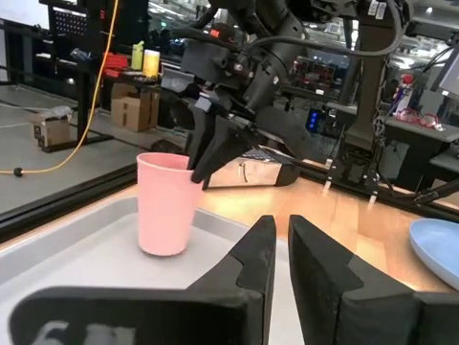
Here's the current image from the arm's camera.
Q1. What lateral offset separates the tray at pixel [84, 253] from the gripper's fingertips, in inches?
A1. Left: 7.7 in

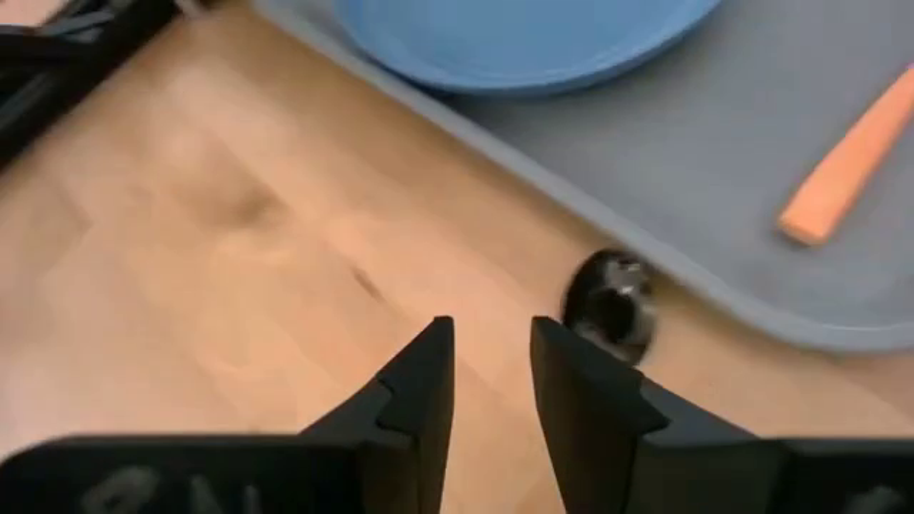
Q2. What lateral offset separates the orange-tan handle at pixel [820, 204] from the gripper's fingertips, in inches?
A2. Right: 5.7 in

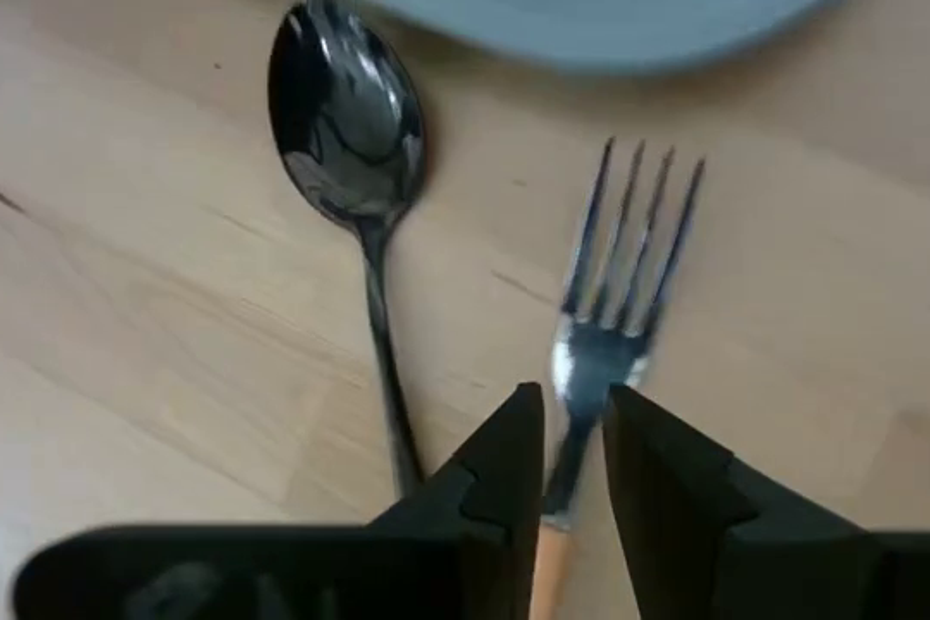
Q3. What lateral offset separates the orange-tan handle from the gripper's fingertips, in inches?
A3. Left: 0.1 in

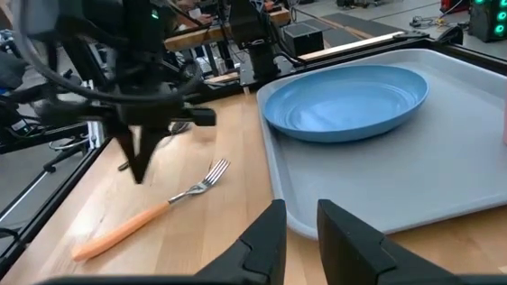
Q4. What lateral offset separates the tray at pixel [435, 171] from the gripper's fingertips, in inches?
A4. Right: 6.3 in

